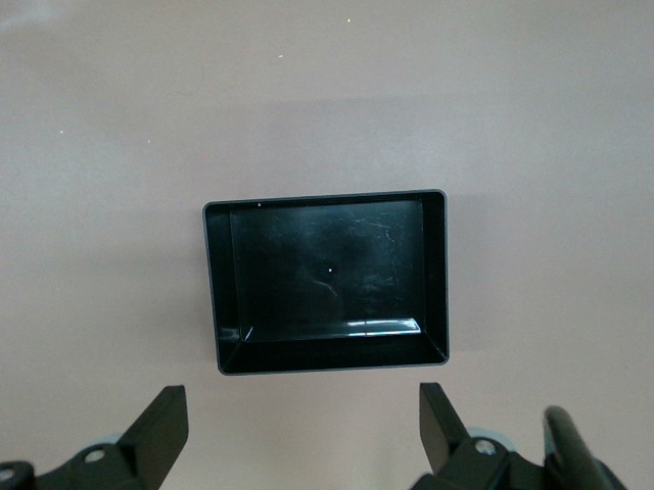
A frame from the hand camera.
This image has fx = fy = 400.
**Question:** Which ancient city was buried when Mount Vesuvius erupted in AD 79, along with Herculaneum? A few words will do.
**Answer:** Pompeii

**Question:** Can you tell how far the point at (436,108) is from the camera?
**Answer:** Approx. 59.2 cm.

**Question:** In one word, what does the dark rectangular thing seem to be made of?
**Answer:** Plastic

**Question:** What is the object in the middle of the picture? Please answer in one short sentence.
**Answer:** It is an empty black tray with raised sides.

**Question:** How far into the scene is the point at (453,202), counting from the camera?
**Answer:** Approx. 61.1 cm.

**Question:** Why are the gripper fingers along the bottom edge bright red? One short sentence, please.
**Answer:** The gripper fingers aren't red; they are black.

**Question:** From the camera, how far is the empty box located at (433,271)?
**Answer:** Approx. 57.8 cm.

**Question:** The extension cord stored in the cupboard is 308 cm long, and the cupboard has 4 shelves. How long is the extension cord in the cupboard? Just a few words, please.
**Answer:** 308 cm

